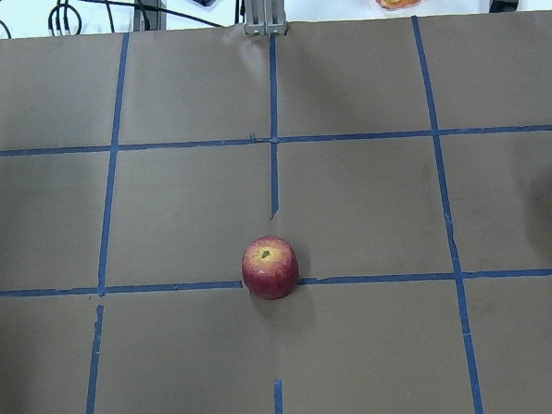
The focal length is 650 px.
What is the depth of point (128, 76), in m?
1.05
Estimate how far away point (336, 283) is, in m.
0.88
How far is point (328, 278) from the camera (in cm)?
88.1
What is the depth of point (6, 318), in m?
0.89
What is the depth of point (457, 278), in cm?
87.2
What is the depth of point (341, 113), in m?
0.99
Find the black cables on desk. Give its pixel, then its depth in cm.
(88, 4), 123.0 cm
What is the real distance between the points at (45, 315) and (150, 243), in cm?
17.5
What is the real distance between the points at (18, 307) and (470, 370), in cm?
61.1
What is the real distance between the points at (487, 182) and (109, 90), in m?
0.60
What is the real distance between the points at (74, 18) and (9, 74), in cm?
19.5
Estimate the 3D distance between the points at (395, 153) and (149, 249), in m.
0.39
